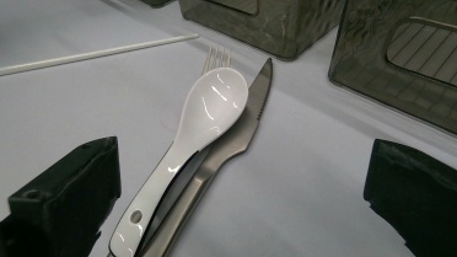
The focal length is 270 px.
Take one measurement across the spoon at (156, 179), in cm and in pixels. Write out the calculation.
Real size ~ 13.1 cm
Edges: (109, 243), (237, 72)
Size in the image = sqrt((237 - 109)**2 + (243 - 72)**2) = 214 px
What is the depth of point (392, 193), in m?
0.076
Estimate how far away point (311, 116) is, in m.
0.183
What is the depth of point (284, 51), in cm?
22.1
